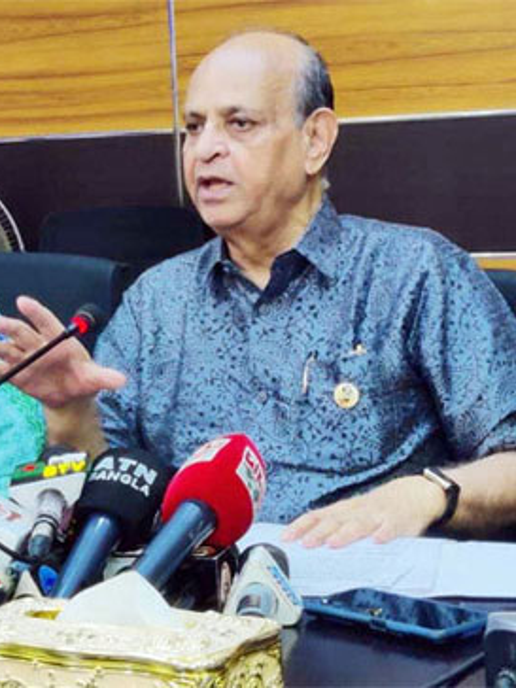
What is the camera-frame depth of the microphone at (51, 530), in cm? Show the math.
Edge pixels: (57, 488), (38, 563)
Real span across the line of sight ≈ 6.3 cm
Span in the image = √((57 − 38)² + (563 − 488)²) = 77 px
Focal length ≈ 1570 px
Distance = focal length × real span / span in the image = 1570 × 6.3 / 77 = 128.5 cm
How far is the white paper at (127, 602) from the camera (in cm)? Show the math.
Edge pixels: (57, 615), (183, 622)
Real span across the line of sight ≈ 7.0 cm
Span in the image = √((183 − 57)² + (622 − 615)²) = 126 px
Distance = focal length × real span / span in the image = 1570 × 7.0 / 126 = 87.2 cm
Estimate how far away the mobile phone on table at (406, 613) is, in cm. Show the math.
Edge pixels: (302, 600), (484, 629)
Real span across the line of sight ≈ 15.4 cm
Span in the image = √((484 − 302)² + (629 − 600)²) = 184 px
Distance = focal length × real span / span in the image = 1570 × 15.4 / 184 = 131.4 cm
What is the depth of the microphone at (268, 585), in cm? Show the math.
Edge pixels: (229, 589), (303, 608)
Real span across the line of sight ≈ 6.3 cm
Span in the image = √((303 − 229)² + (608 − 589)²) = 76 px
Distance = focal length × real span / span in the image = 1570 × 6.3 / 76 = 130.1 cm
